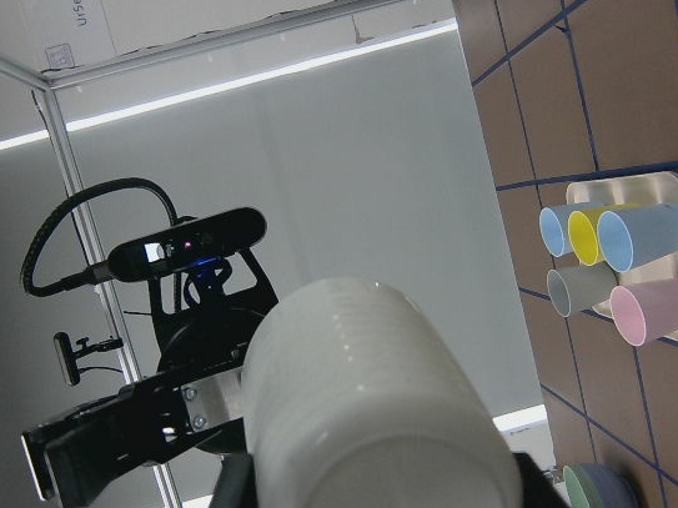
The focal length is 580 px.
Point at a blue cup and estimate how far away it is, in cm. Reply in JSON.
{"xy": [636, 235], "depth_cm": 66.1}
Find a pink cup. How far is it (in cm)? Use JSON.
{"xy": [649, 310], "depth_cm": 67.8}
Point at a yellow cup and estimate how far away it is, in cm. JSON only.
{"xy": [583, 222], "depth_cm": 77.6}
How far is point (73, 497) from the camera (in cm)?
18.2
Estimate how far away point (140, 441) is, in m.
0.229
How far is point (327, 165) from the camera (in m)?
2.357
